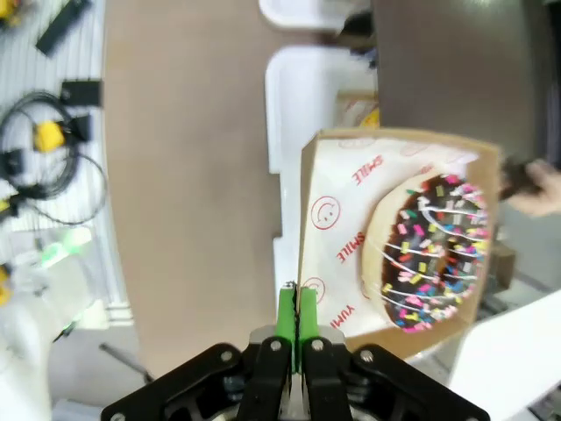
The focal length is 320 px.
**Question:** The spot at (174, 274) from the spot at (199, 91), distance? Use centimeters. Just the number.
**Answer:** 29.0

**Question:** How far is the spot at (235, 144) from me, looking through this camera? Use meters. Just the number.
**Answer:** 0.463

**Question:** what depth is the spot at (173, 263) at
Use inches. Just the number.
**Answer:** 19.2

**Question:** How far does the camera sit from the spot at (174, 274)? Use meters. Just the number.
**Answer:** 0.493

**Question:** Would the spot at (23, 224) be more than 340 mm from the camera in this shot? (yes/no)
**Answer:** Yes

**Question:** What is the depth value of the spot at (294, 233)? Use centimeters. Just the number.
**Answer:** 50.3

